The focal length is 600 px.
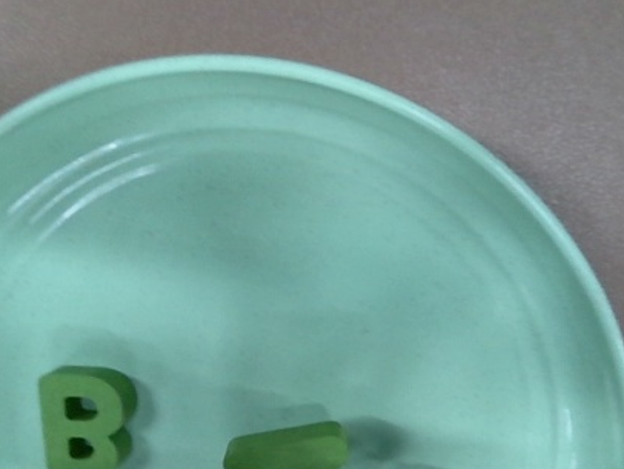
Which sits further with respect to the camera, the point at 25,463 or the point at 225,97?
the point at 25,463

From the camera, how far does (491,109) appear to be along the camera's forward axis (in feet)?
0.489

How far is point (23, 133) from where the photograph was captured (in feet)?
0.473

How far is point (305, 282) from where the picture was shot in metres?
0.156

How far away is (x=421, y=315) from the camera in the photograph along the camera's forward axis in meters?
0.152

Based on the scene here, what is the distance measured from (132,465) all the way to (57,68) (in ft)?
0.361

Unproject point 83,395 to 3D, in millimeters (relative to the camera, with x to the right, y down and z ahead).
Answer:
(-62, 44, 160)

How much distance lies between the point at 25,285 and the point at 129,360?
34 millimetres

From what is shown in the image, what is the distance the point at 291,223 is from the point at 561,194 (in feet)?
0.227

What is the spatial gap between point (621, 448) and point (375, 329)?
0.065 meters

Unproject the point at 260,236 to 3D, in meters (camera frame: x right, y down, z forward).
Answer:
(-0.013, 0.001, 0.156)

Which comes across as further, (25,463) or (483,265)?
(25,463)

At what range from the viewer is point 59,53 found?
0.530ft

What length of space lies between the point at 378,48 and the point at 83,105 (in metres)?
0.072

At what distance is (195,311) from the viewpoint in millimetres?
160

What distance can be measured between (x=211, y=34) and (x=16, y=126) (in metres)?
0.052

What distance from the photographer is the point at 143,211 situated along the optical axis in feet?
0.520

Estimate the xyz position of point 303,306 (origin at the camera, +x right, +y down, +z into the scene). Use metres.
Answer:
(-0.002, 0.019, 0.157)

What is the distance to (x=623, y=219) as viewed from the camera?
14.7cm

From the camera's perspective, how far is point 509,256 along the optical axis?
140 millimetres
